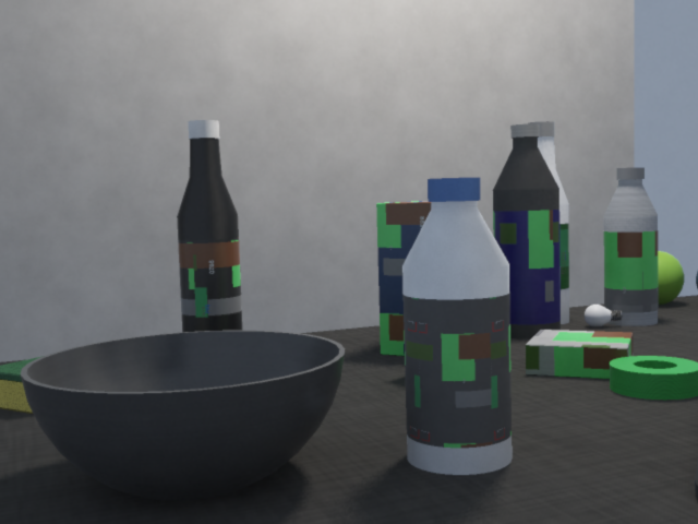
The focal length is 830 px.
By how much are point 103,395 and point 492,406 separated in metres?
0.21

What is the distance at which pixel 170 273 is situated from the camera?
3.803ft

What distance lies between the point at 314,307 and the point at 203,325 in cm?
43.5

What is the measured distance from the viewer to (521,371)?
0.71 m

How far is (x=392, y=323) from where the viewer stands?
0.79 meters

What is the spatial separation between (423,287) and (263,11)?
2.732ft

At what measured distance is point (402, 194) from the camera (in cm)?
128.3

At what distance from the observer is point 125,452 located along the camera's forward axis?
39.1 centimetres

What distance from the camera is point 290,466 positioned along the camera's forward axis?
1.575 feet

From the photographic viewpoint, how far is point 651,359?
2.125ft

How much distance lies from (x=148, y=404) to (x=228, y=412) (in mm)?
36

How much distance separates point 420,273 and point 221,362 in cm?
16.2

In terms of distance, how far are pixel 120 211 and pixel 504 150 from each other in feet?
2.00

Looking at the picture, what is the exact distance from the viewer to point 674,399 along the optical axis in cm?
59.8

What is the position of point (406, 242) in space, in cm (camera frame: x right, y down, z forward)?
(5.4, -1.8, 77.9)

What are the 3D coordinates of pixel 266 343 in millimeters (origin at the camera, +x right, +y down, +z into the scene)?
(-53, 52, 539)

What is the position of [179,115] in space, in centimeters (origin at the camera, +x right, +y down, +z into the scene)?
(-23.3, -20.1, 115.0)

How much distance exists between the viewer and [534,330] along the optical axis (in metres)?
0.86
